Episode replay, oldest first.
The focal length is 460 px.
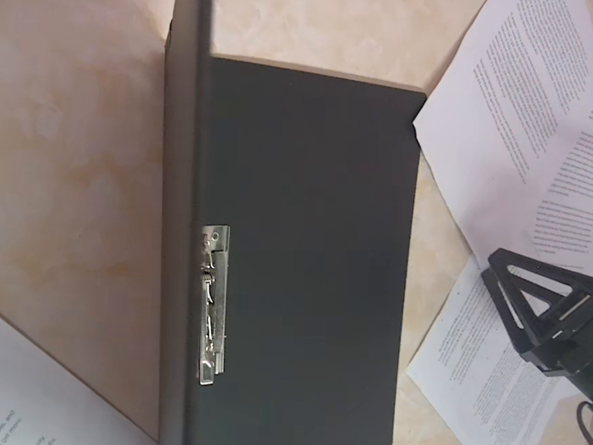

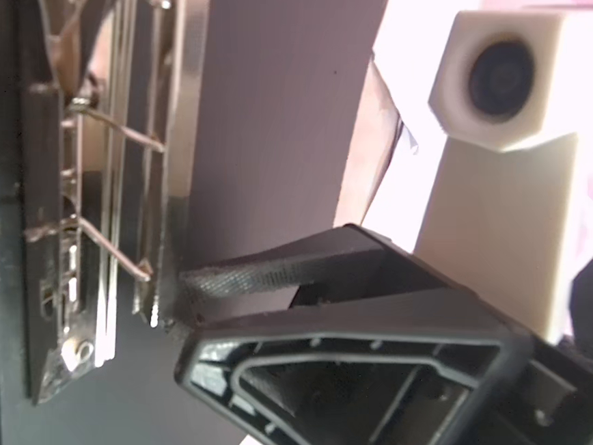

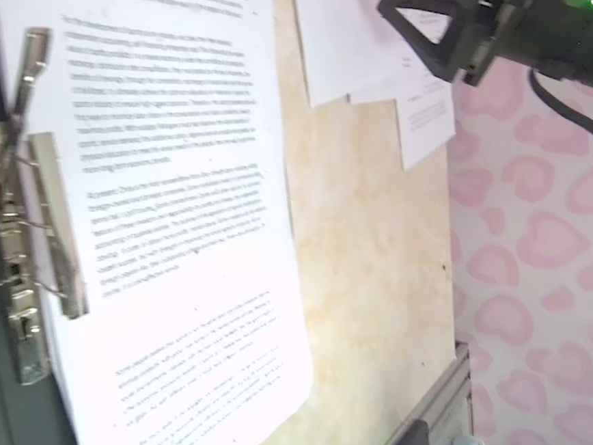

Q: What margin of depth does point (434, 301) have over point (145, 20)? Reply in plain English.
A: Subtracting the depth of point (145, 20) from that of point (434, 301) gives 0.414 m.
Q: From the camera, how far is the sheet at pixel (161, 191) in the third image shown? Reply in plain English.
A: Seen from the camera, the sheet at pixel (161, 191) in the third image shown lies at a depth of 0.238 m.
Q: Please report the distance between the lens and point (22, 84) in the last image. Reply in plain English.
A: In camera coordinates, point (22, 84) in the last image has a depth of 0.156 m.
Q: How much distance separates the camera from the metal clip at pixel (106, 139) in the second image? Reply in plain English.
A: The camera sees the metal clip at pixel (106, 139) in the second image at a depth of 0.094 m.
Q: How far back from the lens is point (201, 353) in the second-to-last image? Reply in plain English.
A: From the lens, point (201, 353) in the second-to-last image is about 0.104 m away.
